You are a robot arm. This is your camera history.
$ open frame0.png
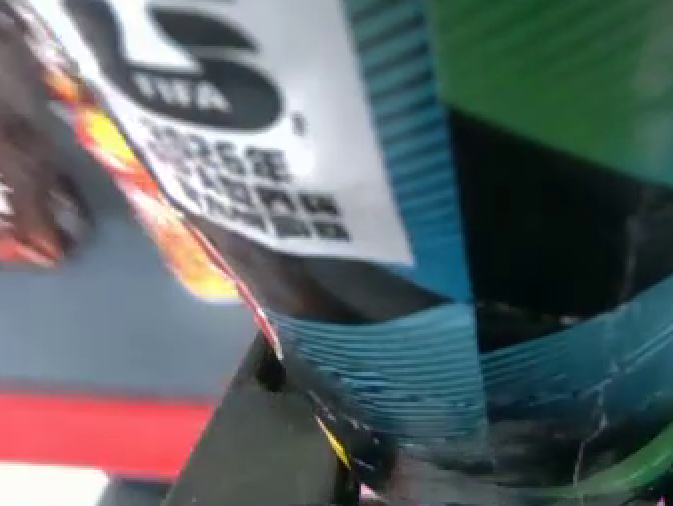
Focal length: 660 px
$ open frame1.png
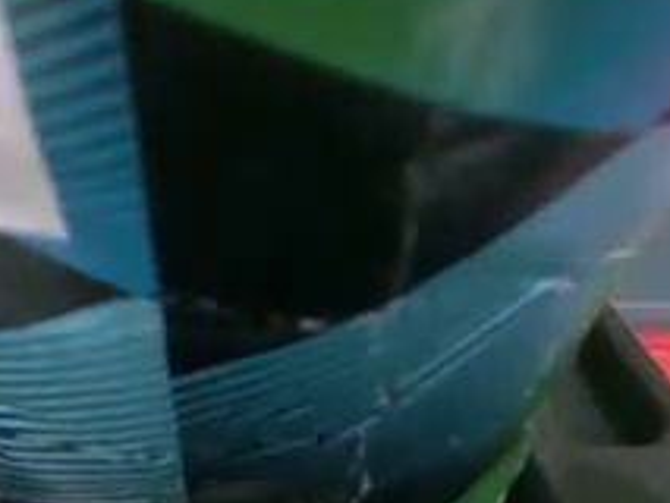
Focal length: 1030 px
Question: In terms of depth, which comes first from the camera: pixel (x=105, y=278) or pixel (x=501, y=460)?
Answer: pixel (x=105, y=278)

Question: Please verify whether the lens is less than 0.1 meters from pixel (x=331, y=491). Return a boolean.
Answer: true

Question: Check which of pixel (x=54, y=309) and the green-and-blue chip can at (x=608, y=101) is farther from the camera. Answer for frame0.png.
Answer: pixel (x=54, y=309)

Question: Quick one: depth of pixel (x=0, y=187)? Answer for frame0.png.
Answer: 0.383 meters

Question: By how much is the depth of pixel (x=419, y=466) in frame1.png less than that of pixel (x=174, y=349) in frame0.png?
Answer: 0.297 meters

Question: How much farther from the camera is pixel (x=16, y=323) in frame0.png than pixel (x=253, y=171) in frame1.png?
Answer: 0.349 meters

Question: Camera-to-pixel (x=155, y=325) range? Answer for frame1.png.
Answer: 0.051 meters

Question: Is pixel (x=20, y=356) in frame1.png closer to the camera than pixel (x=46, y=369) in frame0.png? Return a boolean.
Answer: true

